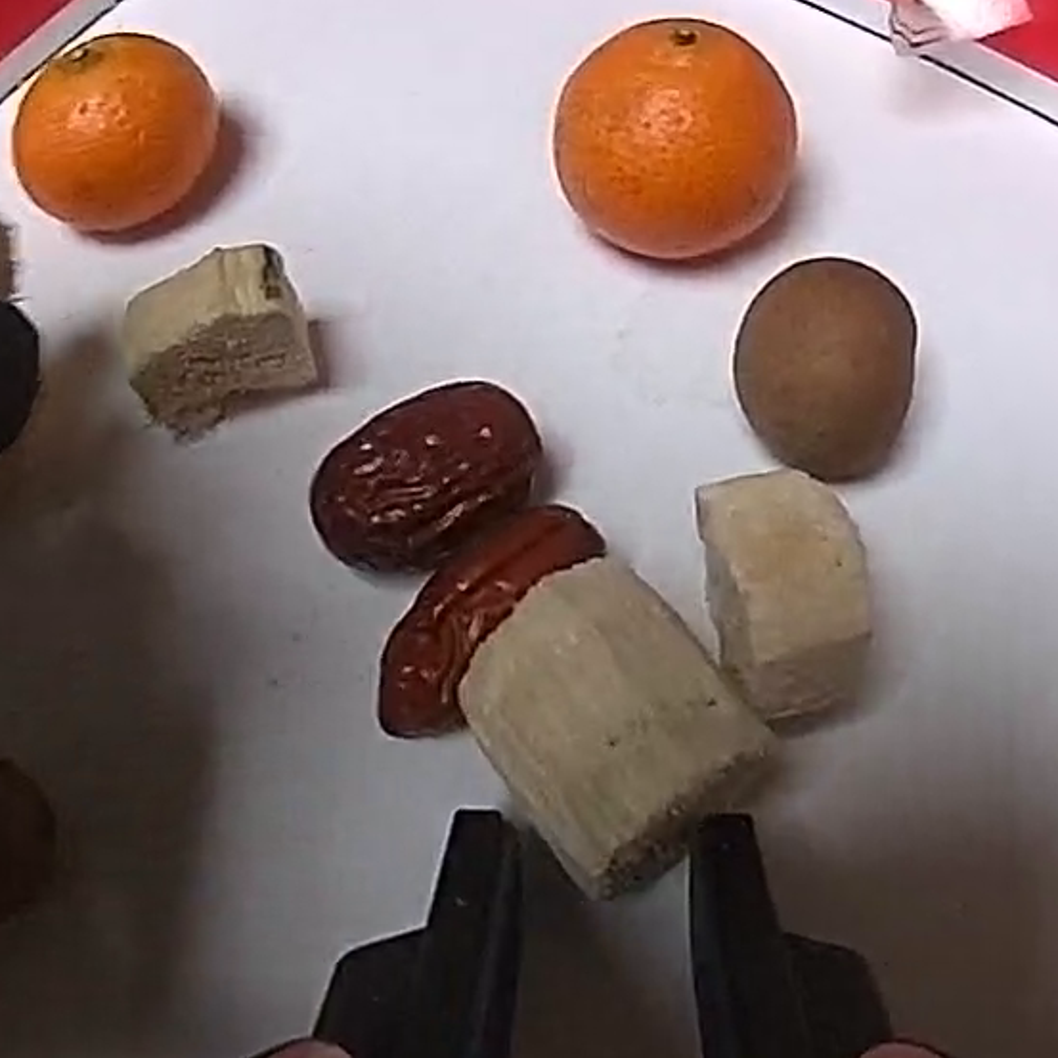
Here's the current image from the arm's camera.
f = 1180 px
- Check whether the width of the orange fruit @ x=672, y=125 is under 61 mm.
- Yes
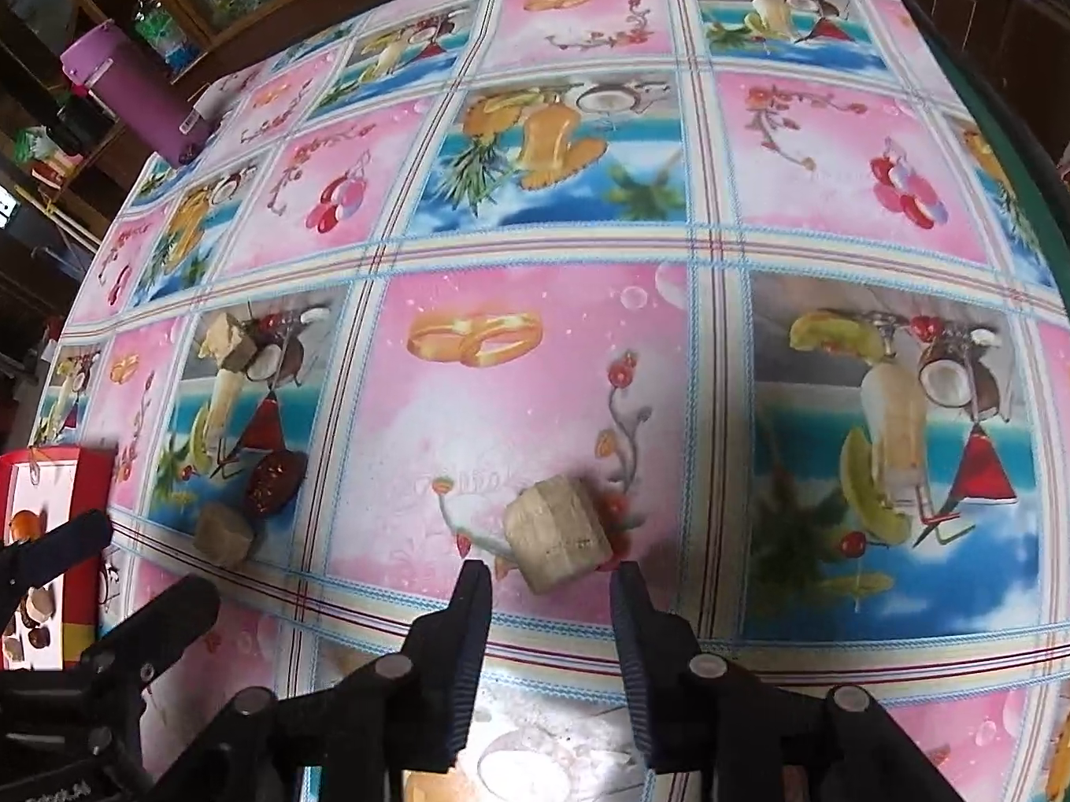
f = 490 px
- Check whether the width of the small beige cube @ x=557, y=540 is under 10 mm.
- No
